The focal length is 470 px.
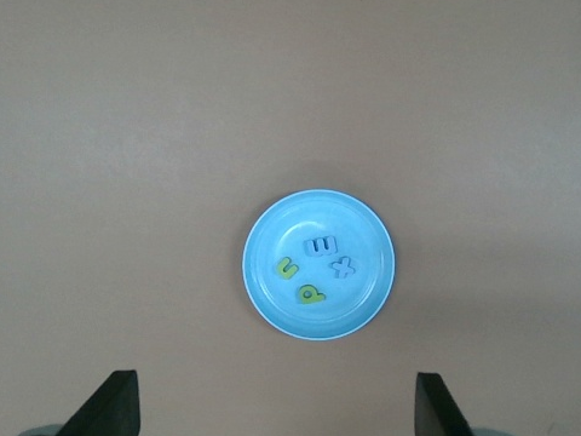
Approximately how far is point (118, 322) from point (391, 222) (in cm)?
39.8

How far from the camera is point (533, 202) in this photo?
637mm

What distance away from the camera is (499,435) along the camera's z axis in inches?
25.73

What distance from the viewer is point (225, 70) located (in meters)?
0.629

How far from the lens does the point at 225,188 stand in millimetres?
636

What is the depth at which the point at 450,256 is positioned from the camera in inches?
25.22

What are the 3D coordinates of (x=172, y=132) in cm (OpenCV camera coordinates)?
(-15.7, -11.4, 63.2)

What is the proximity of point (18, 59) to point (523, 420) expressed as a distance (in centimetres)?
85.3

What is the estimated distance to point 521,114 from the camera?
632mm

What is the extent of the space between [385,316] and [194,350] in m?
0.268

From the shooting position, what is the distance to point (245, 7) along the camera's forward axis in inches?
24.59

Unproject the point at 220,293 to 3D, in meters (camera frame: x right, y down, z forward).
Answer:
(-0.095, 0.103, 0.643)

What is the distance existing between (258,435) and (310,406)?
0.275ft

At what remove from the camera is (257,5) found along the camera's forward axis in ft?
2.048

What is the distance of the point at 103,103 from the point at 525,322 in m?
0.653

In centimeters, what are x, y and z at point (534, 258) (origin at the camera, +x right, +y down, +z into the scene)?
(34.1, 5.7, 64.1)

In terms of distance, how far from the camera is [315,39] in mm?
626

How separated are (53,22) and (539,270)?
738 mm
